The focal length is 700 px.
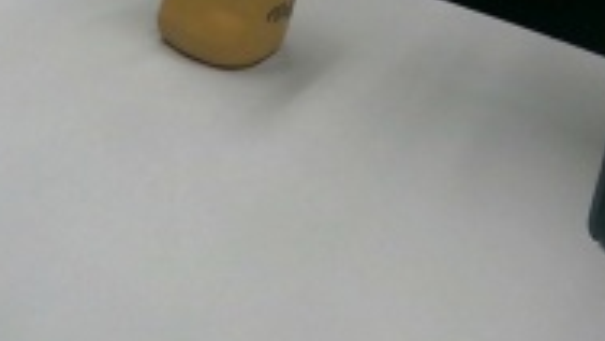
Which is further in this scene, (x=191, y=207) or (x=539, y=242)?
(x=539, y=242)

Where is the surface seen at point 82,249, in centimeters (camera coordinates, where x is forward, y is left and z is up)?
(25.0, 8.1, -2.9)

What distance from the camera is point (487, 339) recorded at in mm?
272

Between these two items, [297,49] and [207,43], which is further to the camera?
[297,49]

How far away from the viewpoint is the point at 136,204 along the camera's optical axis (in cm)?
28.0

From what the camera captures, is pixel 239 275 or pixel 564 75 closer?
pixel 239 275

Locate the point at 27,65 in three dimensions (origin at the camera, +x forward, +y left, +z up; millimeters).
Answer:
(344, 142, 54)

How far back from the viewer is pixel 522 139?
0.416 m

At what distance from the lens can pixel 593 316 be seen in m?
0.299

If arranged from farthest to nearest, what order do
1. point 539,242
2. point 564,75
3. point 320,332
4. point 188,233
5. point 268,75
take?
point 564,75, point 268,75, point 539,242, point 188,233, point 320,332

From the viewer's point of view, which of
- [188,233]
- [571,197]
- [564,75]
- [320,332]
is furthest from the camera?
[564,75]

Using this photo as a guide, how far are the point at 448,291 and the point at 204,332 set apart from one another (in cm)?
10.4

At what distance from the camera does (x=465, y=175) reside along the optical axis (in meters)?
0.366

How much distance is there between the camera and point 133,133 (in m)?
0.318

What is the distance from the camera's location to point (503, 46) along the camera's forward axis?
53.5 cm

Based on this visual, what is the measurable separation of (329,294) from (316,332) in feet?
0.070

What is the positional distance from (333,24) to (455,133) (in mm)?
138

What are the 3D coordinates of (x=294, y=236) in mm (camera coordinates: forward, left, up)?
(289, 4, -27)

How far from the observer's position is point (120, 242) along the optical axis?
25.9cm

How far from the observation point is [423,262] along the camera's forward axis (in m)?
0.299

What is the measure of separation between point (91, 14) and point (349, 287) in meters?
0.245

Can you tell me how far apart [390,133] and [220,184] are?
4.52 inches

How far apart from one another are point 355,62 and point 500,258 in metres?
0.176
